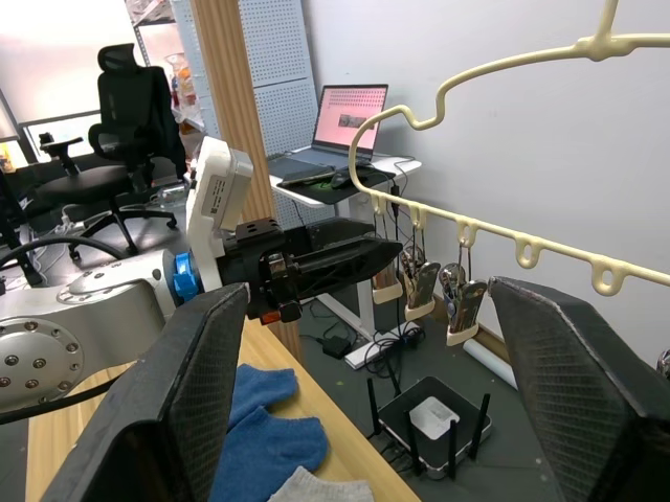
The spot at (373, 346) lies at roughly 1364 mm from the camera.
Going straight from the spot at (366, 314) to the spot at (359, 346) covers 116 mm.
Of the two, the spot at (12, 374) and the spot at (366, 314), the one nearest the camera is the spot at (12, 374).
